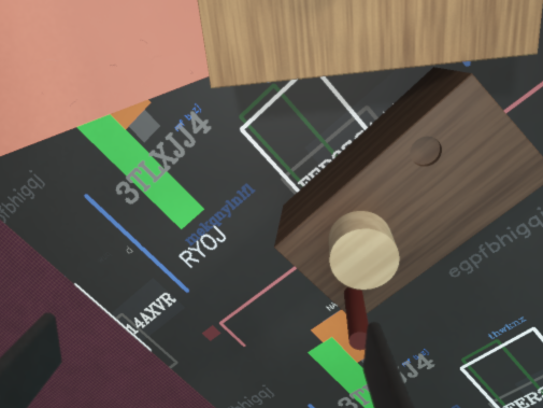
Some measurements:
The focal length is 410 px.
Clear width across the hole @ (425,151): 0.5 inches
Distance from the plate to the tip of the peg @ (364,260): 0.8 inches
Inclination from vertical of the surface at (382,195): 90 degrees
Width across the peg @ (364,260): 1.2 inches
